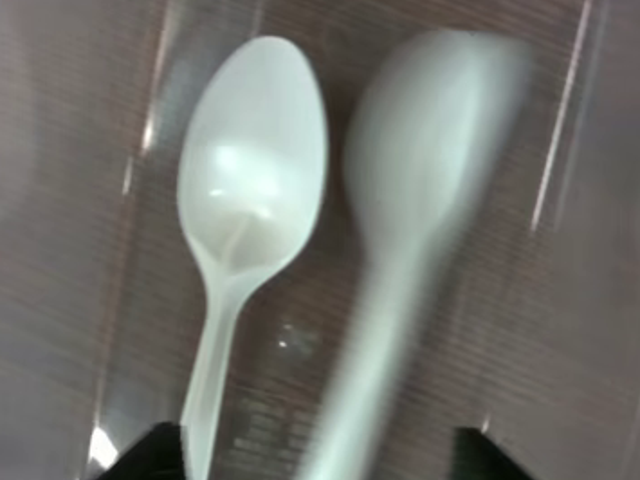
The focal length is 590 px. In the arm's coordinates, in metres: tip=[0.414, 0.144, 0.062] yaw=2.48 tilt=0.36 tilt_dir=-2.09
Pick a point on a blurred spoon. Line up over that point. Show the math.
Blurred spoon: pixel (381, 302)
Spot straight below the gripper: (331, 341)
Gap right in the picture: about 0.015 m
Gap up in the picture: about 0.012 m
Picture right, in the arm's axes = (cos(yaw), sin(yaw)) = (cos(2.48), sin(2.48)) = (-0.789, 0.614)
Picture up, in the arm's axes = (-sin(yaw), cos(yaw)) = (-0.614, -0.789)
Move = gap right * picture right + gap up * picture up = 0.015 * (-0.789, 0.614) + 0.012 * (-0.614, -0.789) = (-0.019, 0.000) m
New position = tip + move = (0.414, 0.144) + (-0.019, 0.000) = (0.395, 0.144) m
Distance to move = sqrt((-0.019)^2 + 0.000^2) = 0.019 m
Lined up before moving (within 0.02 m)? 0.019 < 0.02, so yes
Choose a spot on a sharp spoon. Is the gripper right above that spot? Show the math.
Sharp spoon: pixel (255, 150)
Spot straight below the gripper: (331, 341)
Gap right in the picture: about -0.016 m
Gap up in the picture: about 0.051 m
Picture right, in the arm's axes = (cos(yaw), sin(yaw)) = (cos(2.48), sin(2.48)) = (-0.789, 0.614)
Picture up, in the arm's axes = (-sin(yaw), cos(yaw)) = (-0.614, -0.789)
Move = gap right * picture right + gap up * picture up = -0.016 * (-0.789, 0.614) + 0.051 * (-0.614, -0.789) = (-0.019, -0.050) m
New position = tip + move = (0.414, 0.144) + (-0.019, -0.050) = (0.395, 0.094) m
Distance to move = sqrt((-0.019)^2 + (-0.050)^2) = 0.053 m
Lined up (within 0.02 m)? 0.053 >= 0.02, so no
